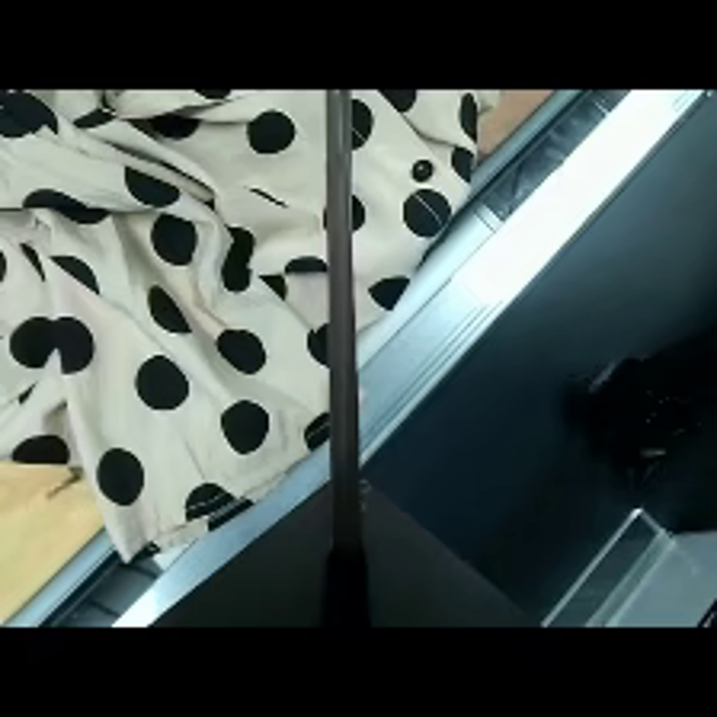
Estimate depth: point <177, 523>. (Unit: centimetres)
~39.8 centimetres.
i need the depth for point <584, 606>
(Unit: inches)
~16.8 inches.
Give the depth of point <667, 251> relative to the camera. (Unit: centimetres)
~51.2 centimetres.
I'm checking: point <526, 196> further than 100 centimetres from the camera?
Nope.
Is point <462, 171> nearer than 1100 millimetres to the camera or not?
Yep.
